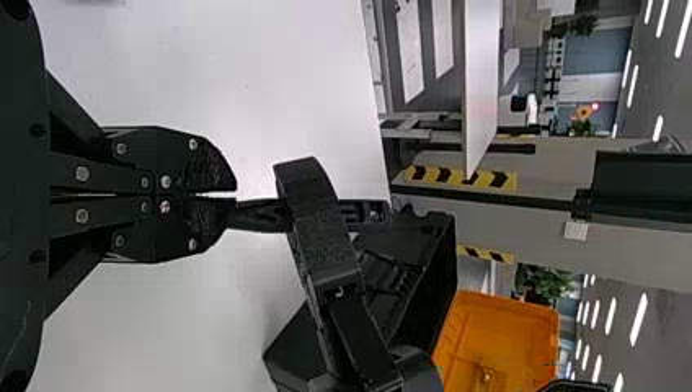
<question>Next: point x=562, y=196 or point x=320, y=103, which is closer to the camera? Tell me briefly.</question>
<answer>Point x=320, y=103 is nearer the lens.</answer>
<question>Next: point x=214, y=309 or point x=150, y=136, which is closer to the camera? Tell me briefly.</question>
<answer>Point x=150, y=136 is nearer the lens.</answer>
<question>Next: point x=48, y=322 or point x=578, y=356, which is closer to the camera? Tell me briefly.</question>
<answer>Point x=48, y=322 is nearer the lens.</answer>
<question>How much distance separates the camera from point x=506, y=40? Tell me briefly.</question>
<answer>That's 5682 millimetres.</answer>
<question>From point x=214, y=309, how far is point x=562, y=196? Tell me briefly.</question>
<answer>It's about 2392 millimetres.</answer>
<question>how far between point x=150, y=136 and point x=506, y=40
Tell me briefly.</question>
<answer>roughly 6636 millimetres</answer>
